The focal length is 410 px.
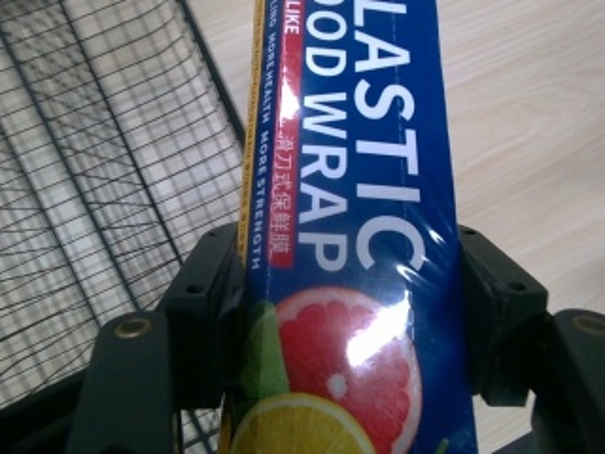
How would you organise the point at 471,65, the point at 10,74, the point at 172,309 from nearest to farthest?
the point at 172,309 < the point at 10,74 < the point at 471,65

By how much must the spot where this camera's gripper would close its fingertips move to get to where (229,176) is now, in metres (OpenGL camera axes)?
(-0.064, 0.046, -0.200)

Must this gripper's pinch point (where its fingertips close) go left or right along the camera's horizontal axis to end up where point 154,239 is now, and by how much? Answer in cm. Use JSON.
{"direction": "left", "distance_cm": 12.1}

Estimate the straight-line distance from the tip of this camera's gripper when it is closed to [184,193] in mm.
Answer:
223

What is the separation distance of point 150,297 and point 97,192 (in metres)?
0.089

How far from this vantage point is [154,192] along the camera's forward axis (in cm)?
30.9

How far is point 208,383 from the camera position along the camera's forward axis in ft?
0.236

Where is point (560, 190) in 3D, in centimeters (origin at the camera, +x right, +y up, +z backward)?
(21.8, 3.1, -34.7)

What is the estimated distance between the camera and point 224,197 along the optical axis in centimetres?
31.4

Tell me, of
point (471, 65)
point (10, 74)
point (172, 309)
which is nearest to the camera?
point (172, 309)

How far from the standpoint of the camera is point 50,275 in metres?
0.302

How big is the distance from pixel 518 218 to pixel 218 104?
0.855ft

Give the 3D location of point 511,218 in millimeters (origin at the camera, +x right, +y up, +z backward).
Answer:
(174, 7, -342)

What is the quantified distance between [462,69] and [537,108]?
0.074m

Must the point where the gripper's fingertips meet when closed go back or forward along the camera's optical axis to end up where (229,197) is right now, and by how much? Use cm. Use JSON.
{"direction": "forward", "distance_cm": 20.1}

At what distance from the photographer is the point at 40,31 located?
0.966 ft

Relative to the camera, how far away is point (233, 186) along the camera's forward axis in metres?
0.314

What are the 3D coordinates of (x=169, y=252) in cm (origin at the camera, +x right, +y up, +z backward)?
(-10.2, -1.9, -31.2)

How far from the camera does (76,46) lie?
0.298m

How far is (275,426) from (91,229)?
28.1 centimetres

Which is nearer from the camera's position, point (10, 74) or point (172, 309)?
point (172, 309)

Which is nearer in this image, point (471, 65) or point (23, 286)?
point (23, 286)

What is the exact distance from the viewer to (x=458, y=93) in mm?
334

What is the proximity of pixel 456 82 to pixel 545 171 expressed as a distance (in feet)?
0.350

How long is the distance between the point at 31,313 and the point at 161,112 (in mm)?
178

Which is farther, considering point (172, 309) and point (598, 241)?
point (598, 241)

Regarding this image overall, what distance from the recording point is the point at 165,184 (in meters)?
0.309
